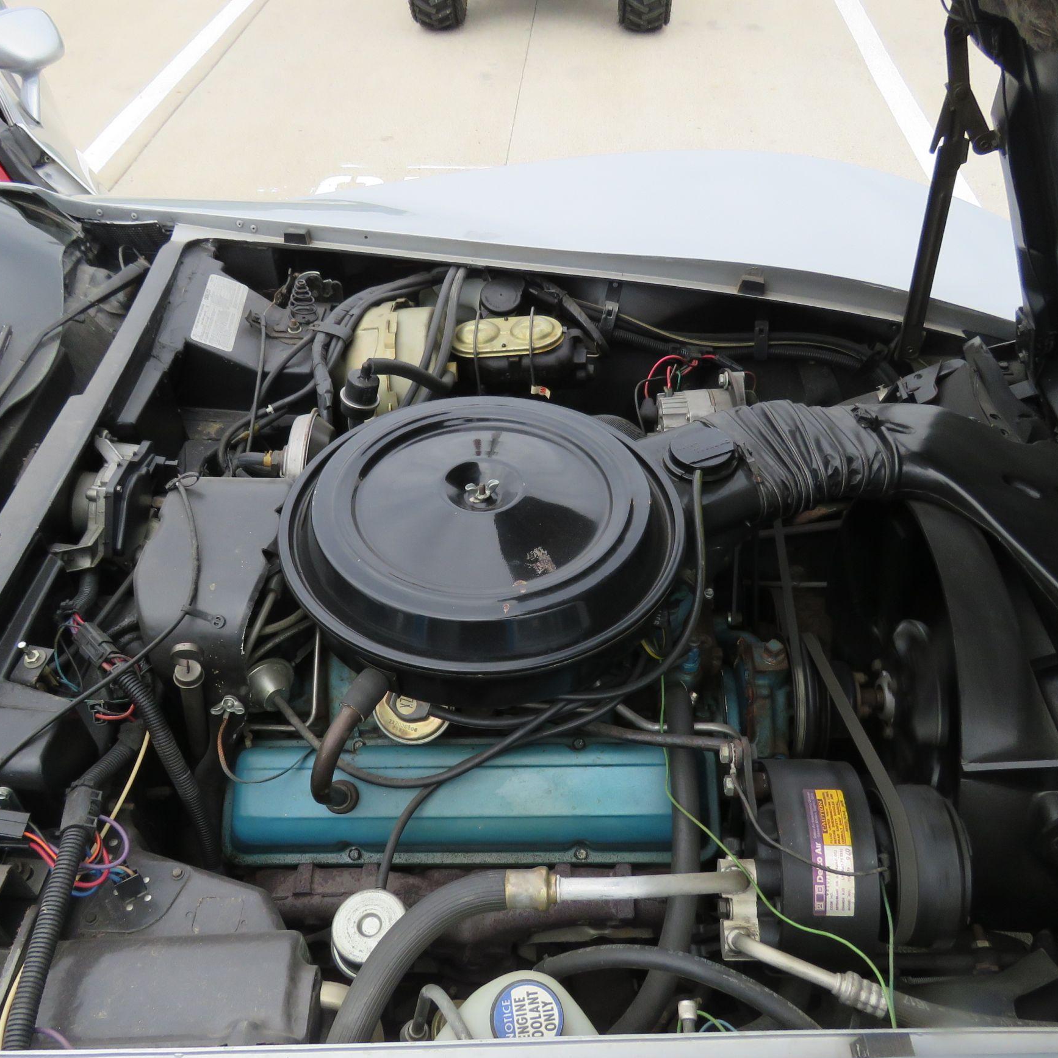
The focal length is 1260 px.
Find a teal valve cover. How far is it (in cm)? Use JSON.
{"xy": [460, 809], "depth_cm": 128.1}
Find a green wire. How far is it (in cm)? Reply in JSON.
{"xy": [756, 885], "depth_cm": 116.3}
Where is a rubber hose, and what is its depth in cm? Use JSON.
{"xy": [678, 862], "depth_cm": 121.6}
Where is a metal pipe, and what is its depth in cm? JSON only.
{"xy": [647, 886], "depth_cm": 114.1}
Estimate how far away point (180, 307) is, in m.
1.692
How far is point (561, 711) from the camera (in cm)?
124.7
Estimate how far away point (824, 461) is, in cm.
131.8
